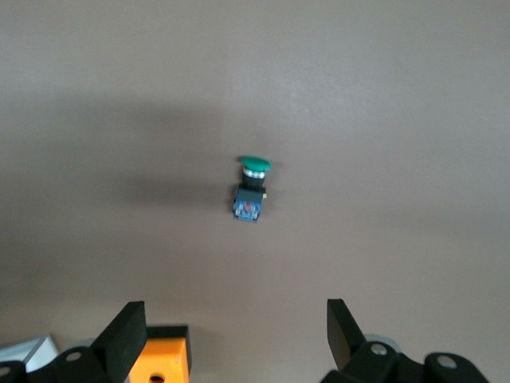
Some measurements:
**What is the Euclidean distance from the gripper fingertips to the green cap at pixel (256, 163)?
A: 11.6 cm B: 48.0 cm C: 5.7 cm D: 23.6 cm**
D

